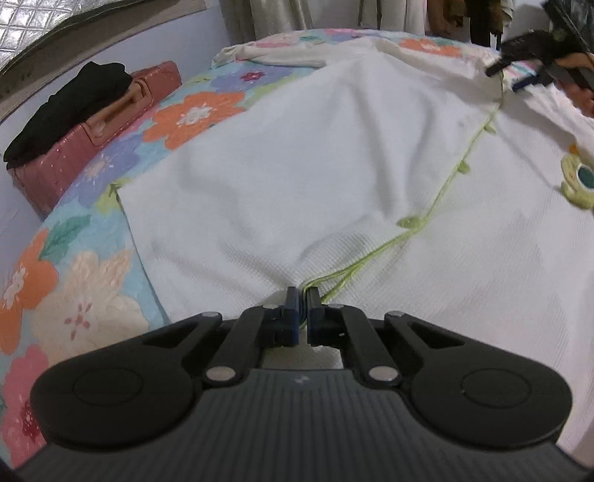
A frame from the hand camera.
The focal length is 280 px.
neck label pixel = no neck label in this image
3D distance between the bedspread at pixel (193,111) and pixel (96,252) = 29 cm
